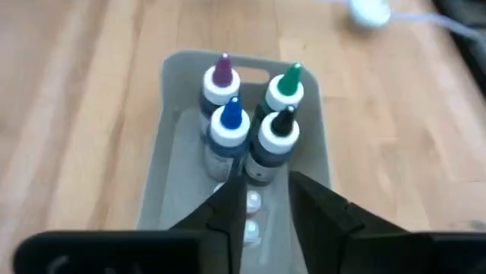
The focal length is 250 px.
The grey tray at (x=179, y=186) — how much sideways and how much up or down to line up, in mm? Pointing the fingers straight at the grey tray at (x=179, y=186) calls for a shift of 73 mm left and 72 mm down.
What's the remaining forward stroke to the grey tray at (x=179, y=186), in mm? To be level with the grey tray at (x=179, y=186), the gripper must still advance 111 mm.
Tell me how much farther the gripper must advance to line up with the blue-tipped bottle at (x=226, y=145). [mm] Ignoring sideways offset, the blue-tipped bottle at (x=226, y=145) is ahead of the fingertips along the gripper's pointing direction by 62 mm.
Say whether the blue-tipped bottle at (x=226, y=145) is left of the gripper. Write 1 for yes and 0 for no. 1
